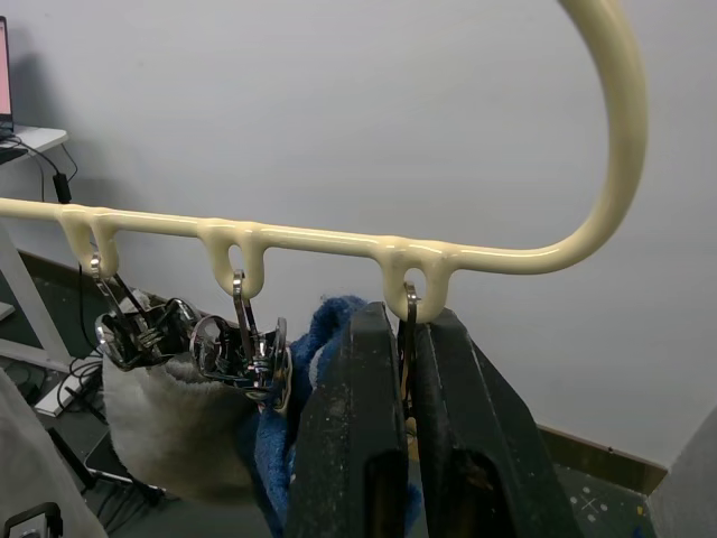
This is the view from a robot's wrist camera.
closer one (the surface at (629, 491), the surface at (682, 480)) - The surface at (682, 480).
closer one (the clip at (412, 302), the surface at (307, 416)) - The surface at (307, 416).
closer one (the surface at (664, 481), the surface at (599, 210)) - The surface at (599, 210).
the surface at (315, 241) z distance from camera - 9.0 centimetres.
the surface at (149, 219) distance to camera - 10.0 centimetres.
